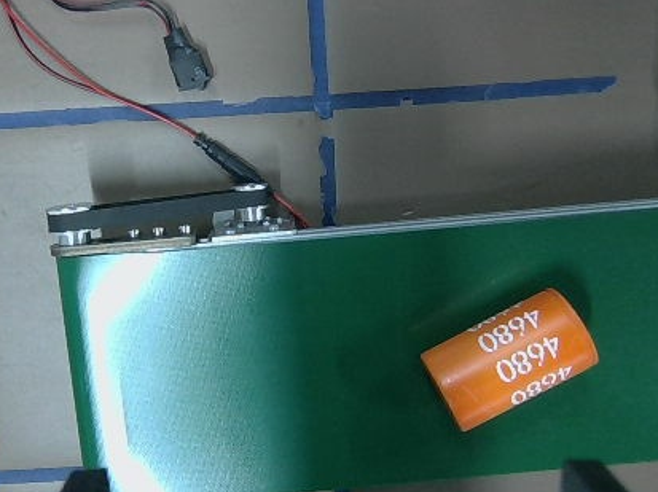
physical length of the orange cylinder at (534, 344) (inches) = 3.3
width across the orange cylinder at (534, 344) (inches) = 1.9
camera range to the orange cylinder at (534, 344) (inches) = 15.7
